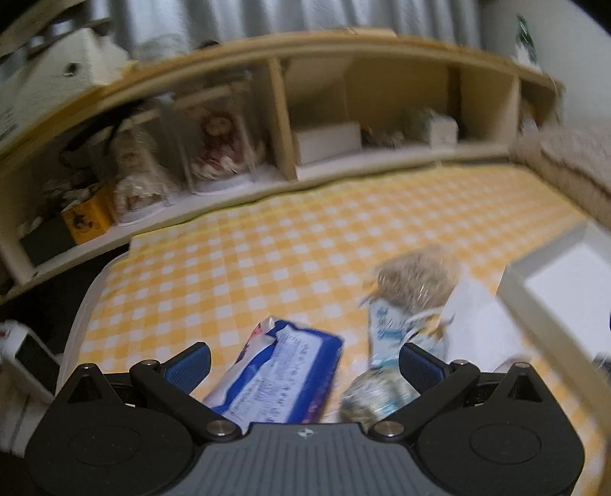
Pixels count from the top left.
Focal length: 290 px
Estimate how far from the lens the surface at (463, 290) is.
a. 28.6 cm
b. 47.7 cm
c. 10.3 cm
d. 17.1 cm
a.
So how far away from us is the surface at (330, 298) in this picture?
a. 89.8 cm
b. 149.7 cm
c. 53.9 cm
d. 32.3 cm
d.
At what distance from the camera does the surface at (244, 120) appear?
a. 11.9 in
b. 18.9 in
b.
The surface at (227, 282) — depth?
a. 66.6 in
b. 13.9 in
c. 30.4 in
b.
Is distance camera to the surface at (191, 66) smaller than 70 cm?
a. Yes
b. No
a.
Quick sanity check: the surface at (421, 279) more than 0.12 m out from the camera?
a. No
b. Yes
b.
